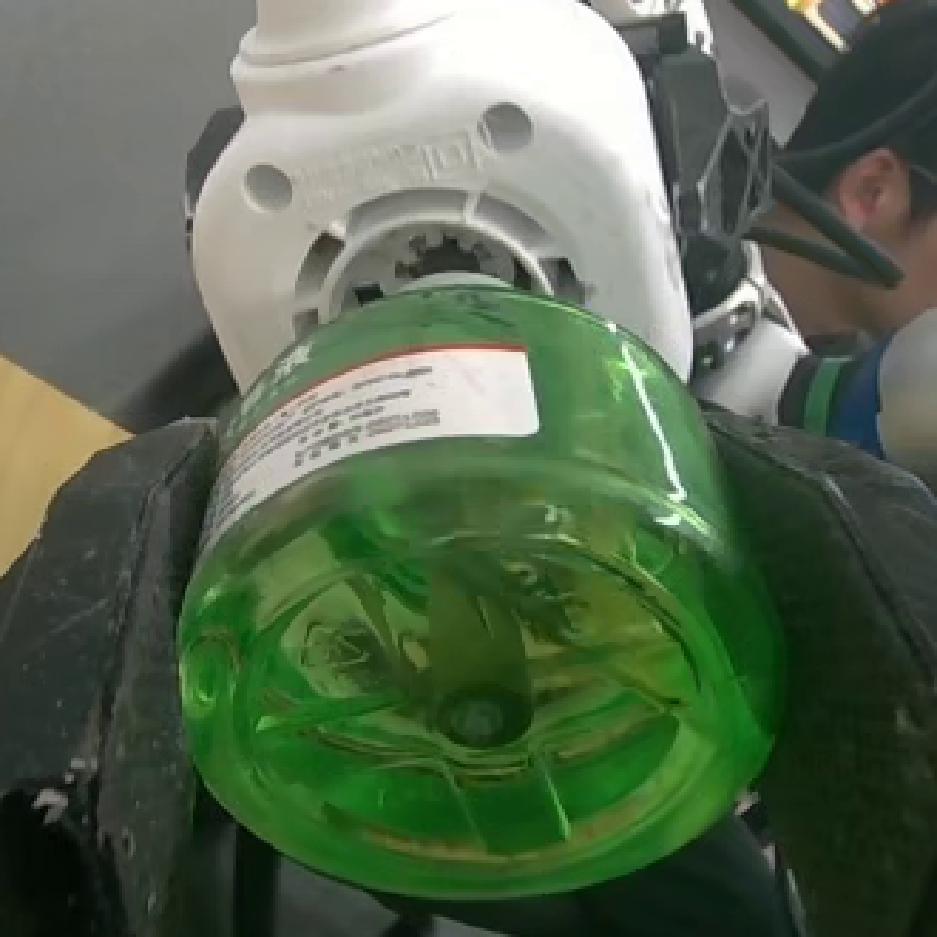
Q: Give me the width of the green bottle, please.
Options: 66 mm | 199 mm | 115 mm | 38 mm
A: 38 mm
